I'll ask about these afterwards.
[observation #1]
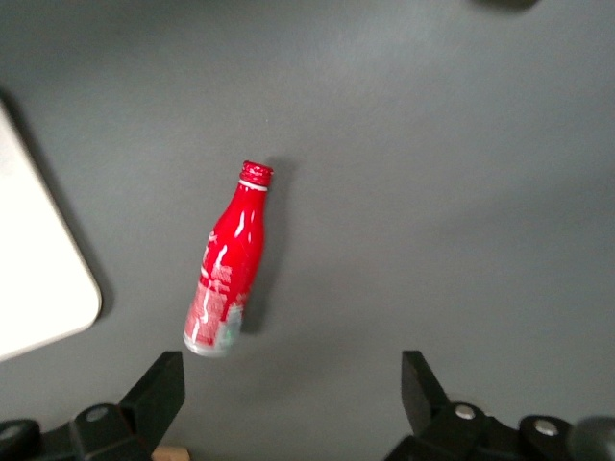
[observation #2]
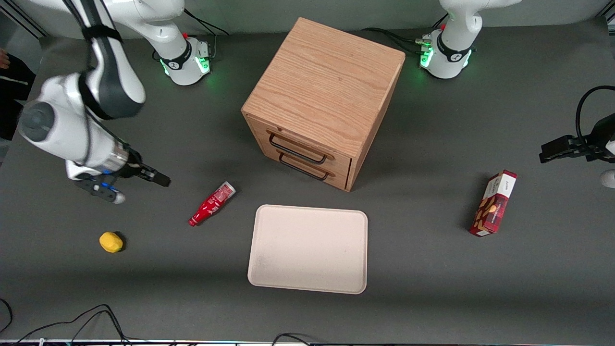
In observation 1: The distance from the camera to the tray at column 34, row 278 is 379 mm.
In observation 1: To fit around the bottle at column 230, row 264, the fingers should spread 49 mm.
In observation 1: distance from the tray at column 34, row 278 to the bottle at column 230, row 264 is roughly 226 mm
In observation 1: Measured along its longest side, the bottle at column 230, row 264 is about 181 mm.
